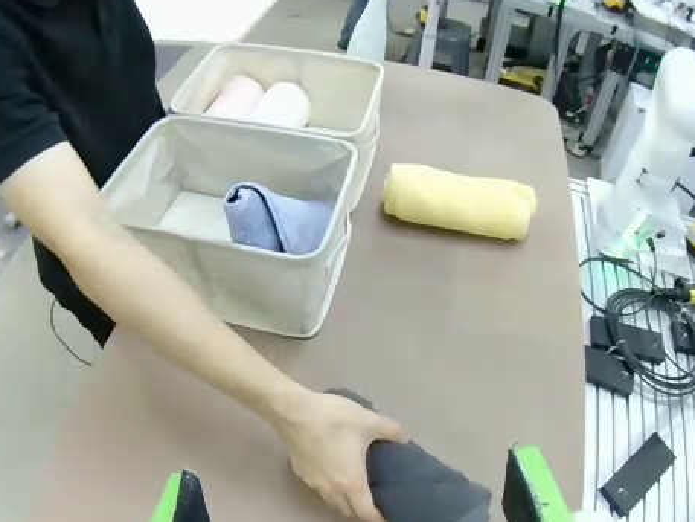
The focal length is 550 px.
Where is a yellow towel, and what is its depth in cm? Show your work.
Pixel: (486, 206)
Edge pixels: (454, 229), (463, 176)
Size in the image = √((463 - 454)² + (229 - 176)²) = 54 px
True size ≈ 7.7 cm
Distance = focal length × true size / size in the image = 550 × 7.7 / 54 = 78.4 cm
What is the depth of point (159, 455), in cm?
57.7
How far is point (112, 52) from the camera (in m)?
0.616
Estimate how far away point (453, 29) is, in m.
2.167
